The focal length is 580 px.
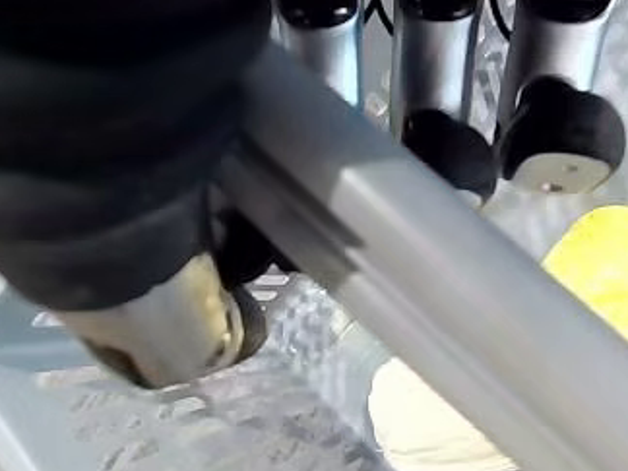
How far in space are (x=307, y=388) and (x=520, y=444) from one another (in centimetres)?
25.7

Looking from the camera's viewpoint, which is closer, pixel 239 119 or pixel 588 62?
pixel 239 119

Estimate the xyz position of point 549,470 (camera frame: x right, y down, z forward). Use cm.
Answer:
(3.3, 3.3, 8.2)

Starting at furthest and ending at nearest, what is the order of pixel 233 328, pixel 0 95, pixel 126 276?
pixel 233 328 > pixel 126 276 > pixel 0 95

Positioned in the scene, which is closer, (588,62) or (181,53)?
(181,53)

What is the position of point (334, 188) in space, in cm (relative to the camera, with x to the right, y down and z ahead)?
(0.3, -0.6, 7.8)

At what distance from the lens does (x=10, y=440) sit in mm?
195

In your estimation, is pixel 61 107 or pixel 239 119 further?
pixel 239 119

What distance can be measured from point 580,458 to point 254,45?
0.067 m

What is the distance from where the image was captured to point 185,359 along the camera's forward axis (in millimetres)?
91

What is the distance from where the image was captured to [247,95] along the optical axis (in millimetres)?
77

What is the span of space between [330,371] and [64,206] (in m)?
0.289

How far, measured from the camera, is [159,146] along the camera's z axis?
0.204 feet

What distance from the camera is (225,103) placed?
0.067 m

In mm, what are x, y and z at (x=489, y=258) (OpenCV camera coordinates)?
(23, 3, 76)

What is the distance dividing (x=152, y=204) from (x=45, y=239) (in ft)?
0.039

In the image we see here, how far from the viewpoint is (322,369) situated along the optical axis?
1.110 ft

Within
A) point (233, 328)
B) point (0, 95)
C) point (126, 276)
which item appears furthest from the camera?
point (233, 328)

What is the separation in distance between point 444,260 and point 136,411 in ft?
0.644

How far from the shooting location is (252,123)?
7.8cm

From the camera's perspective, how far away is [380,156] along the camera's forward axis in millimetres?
77

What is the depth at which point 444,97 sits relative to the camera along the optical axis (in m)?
0.124

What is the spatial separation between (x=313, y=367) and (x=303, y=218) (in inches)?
10.54
